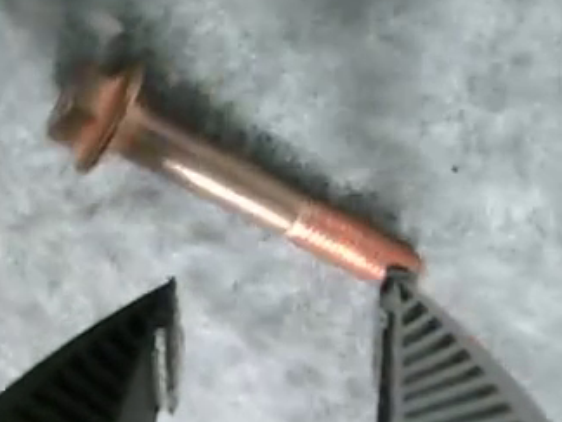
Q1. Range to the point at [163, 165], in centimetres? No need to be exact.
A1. 13 cm

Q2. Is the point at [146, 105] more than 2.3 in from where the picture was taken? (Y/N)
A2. Y

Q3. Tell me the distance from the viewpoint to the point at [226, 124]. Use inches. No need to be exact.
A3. 5 in

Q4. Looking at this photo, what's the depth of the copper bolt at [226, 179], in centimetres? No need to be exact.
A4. 13 cm

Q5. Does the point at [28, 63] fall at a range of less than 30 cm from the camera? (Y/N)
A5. Y

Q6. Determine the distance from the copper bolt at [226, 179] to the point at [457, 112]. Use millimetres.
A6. 43 mm

